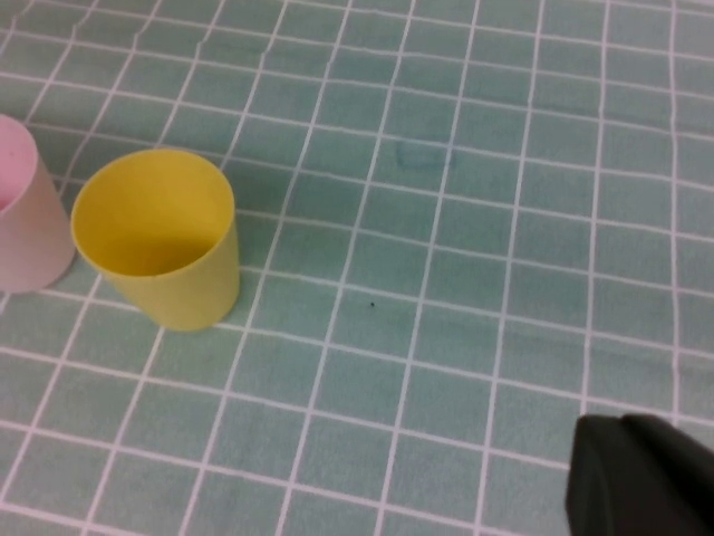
1. What is the range offset of point (578, 59) behind point (608, 294)?
(A) 45.9 cm
(B) 26.9 cm
(C) 15.8 cm
(D) 9.3 cm
(D) 9.3 cm
2. What distance is point (219, 131) from the camera at?
(A) 68.4 cm
(B) 46.4 cm
(B) 46.4 cm
3. Could you estimate how far point (431, 345) is from the camera?
(A) 38.8 cm
(B) 71.3 cm
(C) 131.1 cm
(A) 38.8 cm
4. Which has the lower depth value, point (471, 395) or point (472, 123)?
(A) point (471, 395)
(B) point (472, 123)
(A) point (471, 395)
5. Give me the depth of point (257, 350).
(A) 38.6 cm
(B) 24.4 cm
(A) 38.6 cm
